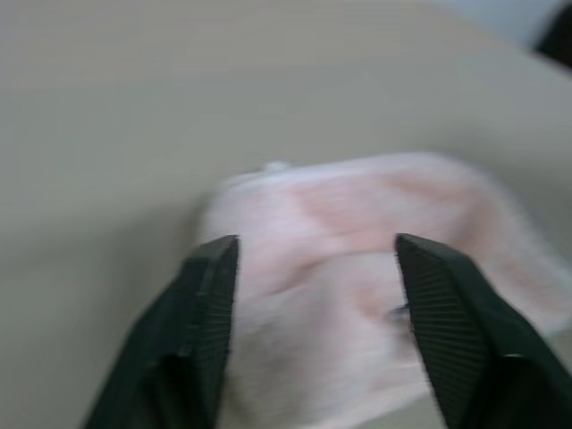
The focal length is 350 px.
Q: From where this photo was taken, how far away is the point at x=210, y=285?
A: 71 mm
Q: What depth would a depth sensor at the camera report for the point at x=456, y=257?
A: 79 mm
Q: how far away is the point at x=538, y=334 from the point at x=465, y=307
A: 13 mm
